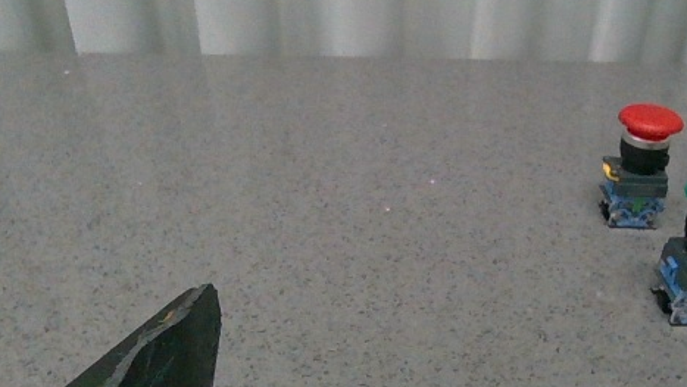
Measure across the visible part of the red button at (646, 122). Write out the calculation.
Actual size ~ 3.6 cm
Edges: (623, 122), (683, 122)
Apparent size = 683 - 623 = 60 px
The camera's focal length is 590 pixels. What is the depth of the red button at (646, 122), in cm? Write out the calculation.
Distance from the camera = focal length * actual size / apparent size = 590 * 3.6 / 60 = 35.4 cm
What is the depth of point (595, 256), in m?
0.358
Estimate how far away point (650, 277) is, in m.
0.342
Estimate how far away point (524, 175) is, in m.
0.447
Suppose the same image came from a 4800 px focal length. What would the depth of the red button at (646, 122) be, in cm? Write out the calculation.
Distance from the camera = focal length * actual size / apparent size = 4800 * 3.6 / 60 = 288.0 cm
